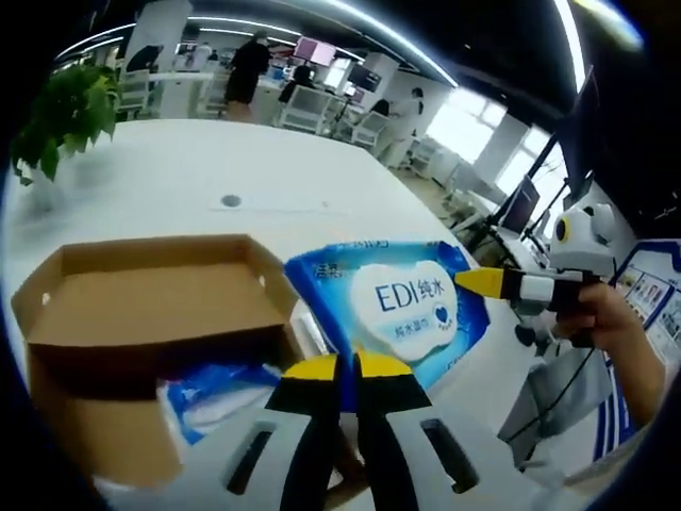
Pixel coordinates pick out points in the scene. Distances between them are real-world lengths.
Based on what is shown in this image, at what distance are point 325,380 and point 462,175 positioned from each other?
16.325ft

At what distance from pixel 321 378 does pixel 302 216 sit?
384 millimetres

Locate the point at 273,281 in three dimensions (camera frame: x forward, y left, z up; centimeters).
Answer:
(20.8, 7.3, -2.7)

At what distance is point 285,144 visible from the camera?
702 mm

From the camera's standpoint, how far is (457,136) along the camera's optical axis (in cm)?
419.7

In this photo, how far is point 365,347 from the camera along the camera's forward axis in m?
0.115

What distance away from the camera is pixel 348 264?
0.136 meters

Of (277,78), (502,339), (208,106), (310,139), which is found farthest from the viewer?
(277,78)

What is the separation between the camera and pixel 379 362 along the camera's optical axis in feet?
0.319

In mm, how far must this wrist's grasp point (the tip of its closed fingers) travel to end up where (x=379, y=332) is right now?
21

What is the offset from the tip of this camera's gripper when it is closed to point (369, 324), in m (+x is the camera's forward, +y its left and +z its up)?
(0.001, -0.014, 0.010)

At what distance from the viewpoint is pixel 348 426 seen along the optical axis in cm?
19.7

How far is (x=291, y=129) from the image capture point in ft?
7.262

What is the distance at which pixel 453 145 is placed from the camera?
4274 mm

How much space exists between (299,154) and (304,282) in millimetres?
665

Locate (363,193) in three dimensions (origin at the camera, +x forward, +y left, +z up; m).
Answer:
(0.649, -0.042, 0.179)

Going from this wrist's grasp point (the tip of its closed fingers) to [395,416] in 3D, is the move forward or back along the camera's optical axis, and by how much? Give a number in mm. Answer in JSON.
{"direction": "back", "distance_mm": 67}

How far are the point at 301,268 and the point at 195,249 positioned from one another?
20.6 centimetres

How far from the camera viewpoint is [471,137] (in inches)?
155.80

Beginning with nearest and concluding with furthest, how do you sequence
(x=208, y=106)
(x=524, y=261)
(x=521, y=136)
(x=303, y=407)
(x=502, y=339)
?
(x=303, y=407), (x=502, y=339), (x=524, y=261), (x=208, y=106), (x=521, y=136)

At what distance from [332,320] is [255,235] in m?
0.284

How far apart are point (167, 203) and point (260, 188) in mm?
205

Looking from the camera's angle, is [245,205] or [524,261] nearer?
[245,205]

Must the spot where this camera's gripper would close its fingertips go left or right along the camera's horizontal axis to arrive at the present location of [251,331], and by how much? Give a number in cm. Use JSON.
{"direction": "left", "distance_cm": 7.3}

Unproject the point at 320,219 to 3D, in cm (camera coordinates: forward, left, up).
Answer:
(46.0, 5.8, 7.1)

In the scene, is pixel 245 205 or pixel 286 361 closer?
pixel 286 361

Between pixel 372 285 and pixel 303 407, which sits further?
pixel 372 285
